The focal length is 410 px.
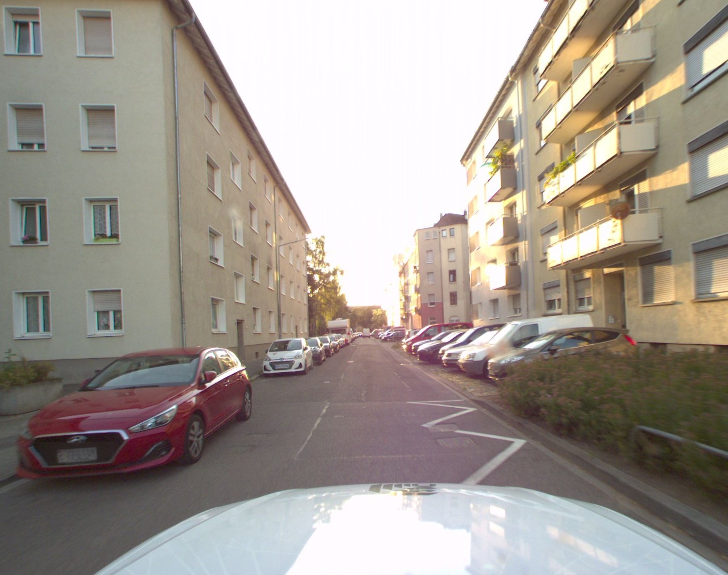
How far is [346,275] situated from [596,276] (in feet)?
170

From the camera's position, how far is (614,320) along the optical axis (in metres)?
15.2

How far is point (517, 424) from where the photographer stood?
650 centimetres

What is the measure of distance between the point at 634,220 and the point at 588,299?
515 cm

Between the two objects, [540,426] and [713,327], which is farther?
[713,327]

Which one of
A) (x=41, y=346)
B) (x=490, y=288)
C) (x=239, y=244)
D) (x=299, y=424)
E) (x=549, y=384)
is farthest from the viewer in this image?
(x=490, y=288)

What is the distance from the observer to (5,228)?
1495 cm

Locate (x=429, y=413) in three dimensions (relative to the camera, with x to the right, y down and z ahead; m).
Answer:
(1.29, 2.42, 7.71)

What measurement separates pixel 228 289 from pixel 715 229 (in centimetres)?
1893

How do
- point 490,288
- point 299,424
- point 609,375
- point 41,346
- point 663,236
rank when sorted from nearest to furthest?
point 609,375
point 299,424
point 663,236
point 41,346
point 490,288

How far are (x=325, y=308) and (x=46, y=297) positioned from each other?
46.2 m

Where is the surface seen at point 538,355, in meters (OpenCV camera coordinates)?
(4.43, 1.70, 9.98)

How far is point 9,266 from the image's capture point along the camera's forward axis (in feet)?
48.5

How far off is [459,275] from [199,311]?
5099 cm

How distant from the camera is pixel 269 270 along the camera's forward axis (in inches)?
1211

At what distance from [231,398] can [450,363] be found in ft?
31.0

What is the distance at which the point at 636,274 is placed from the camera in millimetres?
13440

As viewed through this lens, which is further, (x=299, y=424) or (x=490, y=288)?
(x=490, y=288)

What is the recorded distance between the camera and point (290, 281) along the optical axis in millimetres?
37311

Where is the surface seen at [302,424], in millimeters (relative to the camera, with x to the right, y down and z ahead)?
(-1064, 2399, 7151)

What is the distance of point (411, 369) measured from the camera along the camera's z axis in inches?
689

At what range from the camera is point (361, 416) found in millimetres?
7644

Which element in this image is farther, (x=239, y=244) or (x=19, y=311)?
(x=239, y=244)
